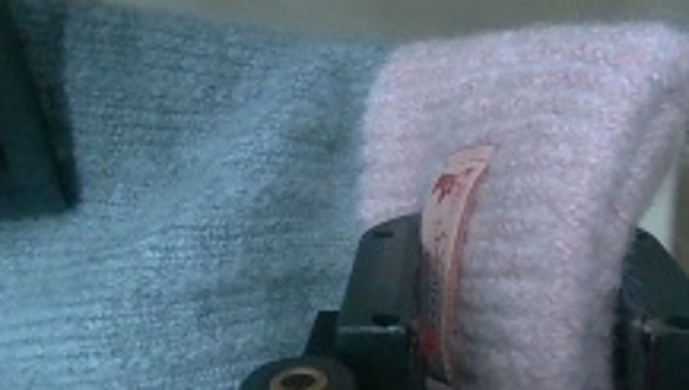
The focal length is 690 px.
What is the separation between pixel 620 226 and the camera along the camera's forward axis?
0.281 feet

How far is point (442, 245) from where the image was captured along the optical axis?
9.1 cm

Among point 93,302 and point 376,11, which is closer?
point 93,302

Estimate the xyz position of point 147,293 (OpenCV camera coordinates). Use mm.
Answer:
(-30, 15, 110)

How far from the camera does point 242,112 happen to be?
0.398ft

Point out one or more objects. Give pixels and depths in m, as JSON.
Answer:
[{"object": "grey knit glove", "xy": [147, 255], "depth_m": 0.112}]

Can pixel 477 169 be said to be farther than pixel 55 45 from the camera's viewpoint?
No

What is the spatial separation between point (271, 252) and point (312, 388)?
0.154 feet

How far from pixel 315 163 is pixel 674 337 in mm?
66

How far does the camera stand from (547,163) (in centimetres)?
8.8

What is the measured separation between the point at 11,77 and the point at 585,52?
0.073m

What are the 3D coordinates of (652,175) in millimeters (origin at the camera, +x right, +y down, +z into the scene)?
(43, -3, 91)

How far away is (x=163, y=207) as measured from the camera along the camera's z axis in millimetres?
117

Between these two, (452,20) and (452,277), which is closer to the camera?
(452,277)

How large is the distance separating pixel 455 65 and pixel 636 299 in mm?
50

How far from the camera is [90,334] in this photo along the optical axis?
11.0cm

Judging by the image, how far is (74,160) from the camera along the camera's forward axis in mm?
124

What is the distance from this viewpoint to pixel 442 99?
0.107 m
